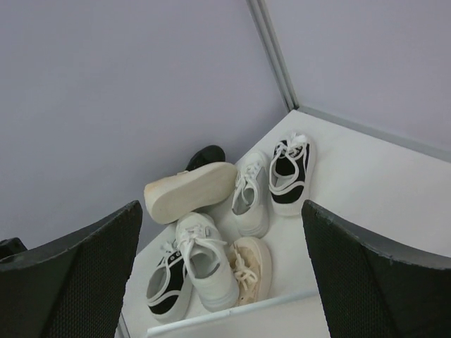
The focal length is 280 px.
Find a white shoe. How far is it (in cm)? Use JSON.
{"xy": [173, 196], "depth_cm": 58.6}
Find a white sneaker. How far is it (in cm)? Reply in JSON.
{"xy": [201, 244], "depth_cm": 50.4}
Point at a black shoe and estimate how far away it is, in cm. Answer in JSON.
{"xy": [212, 154], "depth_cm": 73.4}
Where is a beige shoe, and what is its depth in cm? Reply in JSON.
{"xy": [249, 257], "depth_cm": 52.6}
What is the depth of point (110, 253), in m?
0.109
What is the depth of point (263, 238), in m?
0.597
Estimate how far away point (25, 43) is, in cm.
47.5
